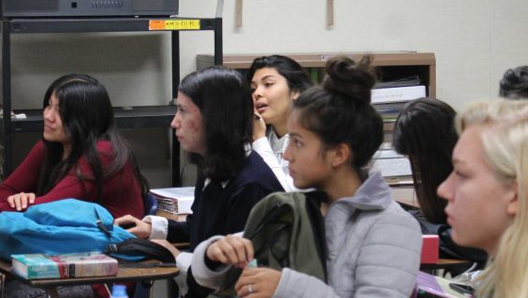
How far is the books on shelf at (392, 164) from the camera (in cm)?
487.5
